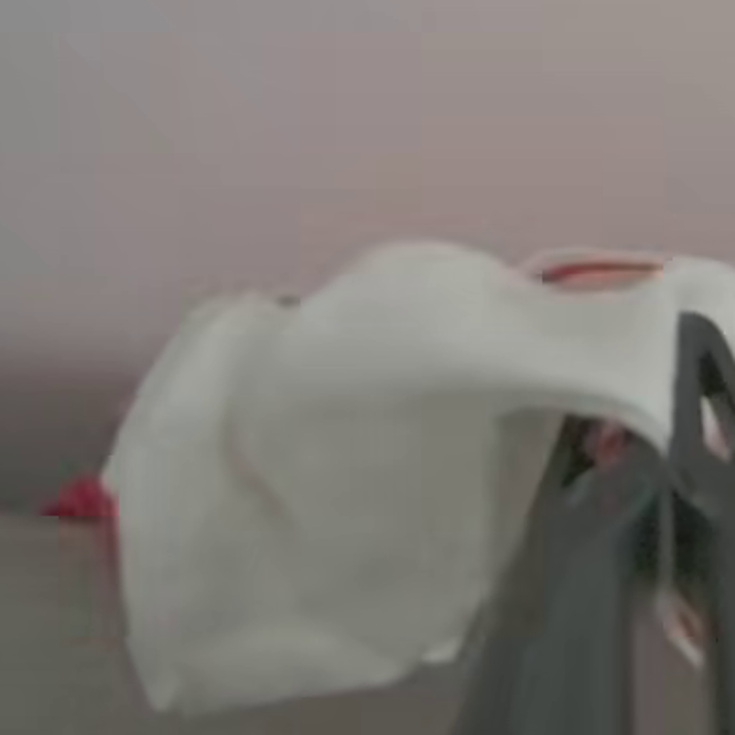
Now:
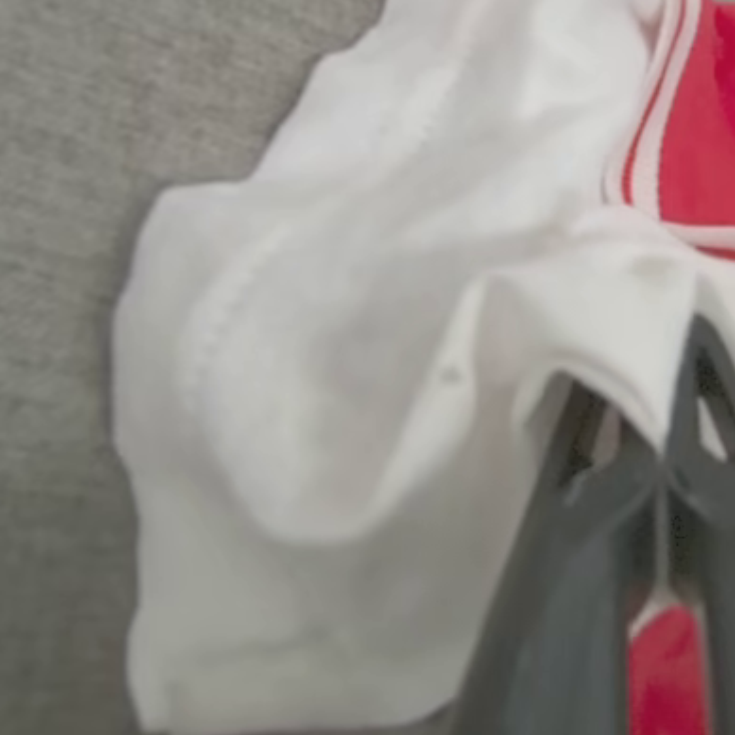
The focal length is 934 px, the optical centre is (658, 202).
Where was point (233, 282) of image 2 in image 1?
moved
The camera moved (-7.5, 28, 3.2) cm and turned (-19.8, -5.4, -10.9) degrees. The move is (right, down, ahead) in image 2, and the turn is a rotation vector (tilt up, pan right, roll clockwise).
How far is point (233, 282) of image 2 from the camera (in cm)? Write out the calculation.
Match in image 1: it moved, so can't triangulate
Estimated depth ≈ 10.5 cm
